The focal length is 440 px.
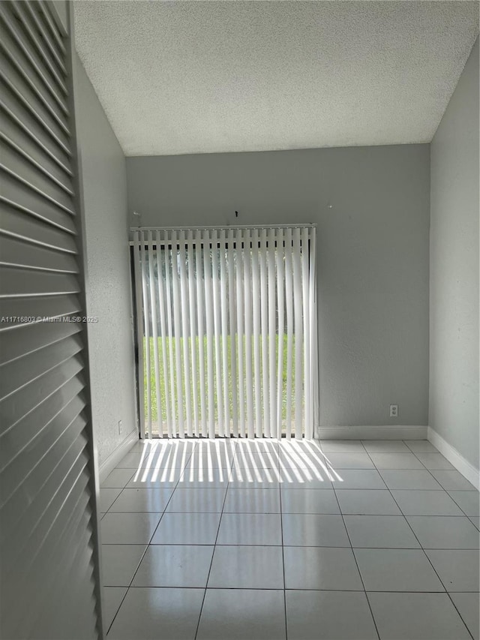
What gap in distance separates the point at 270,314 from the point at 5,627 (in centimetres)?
345

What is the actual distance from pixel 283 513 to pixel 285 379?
149 centimetres

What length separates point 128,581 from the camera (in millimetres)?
2090

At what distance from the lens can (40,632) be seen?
0.78 meters

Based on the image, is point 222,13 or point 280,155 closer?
point 222,13

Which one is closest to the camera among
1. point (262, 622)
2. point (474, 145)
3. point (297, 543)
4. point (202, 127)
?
point (262, 622)

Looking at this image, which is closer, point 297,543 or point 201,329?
point 297,543

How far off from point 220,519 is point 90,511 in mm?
1711

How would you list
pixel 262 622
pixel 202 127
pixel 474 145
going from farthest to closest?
pixel 202 127 > pixel 474 145 > pixel 262 622

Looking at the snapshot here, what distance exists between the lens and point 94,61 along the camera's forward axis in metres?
3.06

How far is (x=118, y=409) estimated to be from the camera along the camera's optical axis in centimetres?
371

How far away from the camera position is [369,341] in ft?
13.3

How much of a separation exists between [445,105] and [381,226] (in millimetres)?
1057

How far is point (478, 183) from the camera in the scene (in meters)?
2.98

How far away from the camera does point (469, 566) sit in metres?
2.15

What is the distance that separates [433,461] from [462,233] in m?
1.81

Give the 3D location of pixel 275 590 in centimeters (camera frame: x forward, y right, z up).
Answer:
(200, 16, -124)

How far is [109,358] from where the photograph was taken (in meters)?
3.50

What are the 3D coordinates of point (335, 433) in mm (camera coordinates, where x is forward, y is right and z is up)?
(4113, 904, -1070)

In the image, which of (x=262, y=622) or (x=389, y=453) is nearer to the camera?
(x=262, y=622)

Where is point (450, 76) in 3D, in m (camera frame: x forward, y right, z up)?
(3.24, 1.56, 1.81)

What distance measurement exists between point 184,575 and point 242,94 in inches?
128

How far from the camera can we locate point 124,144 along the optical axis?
396 centimetres
